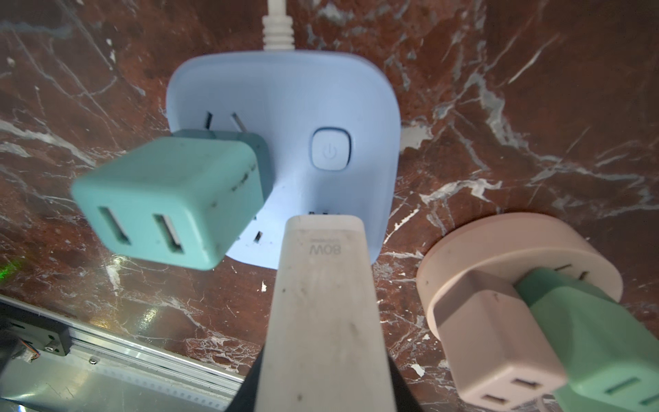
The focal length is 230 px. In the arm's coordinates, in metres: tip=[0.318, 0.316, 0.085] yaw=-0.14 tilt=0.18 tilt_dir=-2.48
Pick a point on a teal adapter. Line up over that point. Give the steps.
Teal adapter: at (168, 203)
Spot straight below the gripper: (331, 222)
Error right in the picture ≈ -0.035 m
Error up in the picture ≈ 0.064 m
Picture right, in the arm's axes = (cos(yaw), sin(yaw)) = (cos(-0.14), sin(-0.14)) = (0.990, -0.140)
Picture up, in the arm's axes = (-sin(yaw), cos(yaw)) = (0.140, 0.990)
Move = error right · picture right + error up · picture up = -0.035 · (0.990, -0.140) + 0.064 · (0.140, 0.990) = (-0.026, 0.068) m
Goal = tip + move = (0.318, 0.316) + (-0.026, 0.068) = (0.292, 0.384) m
Distance to move = √((-0.026)² + 0.068²) = 0.073 m
Lined up before the move (within 0.02 m)? 0.073 ≥ 0.02, so no
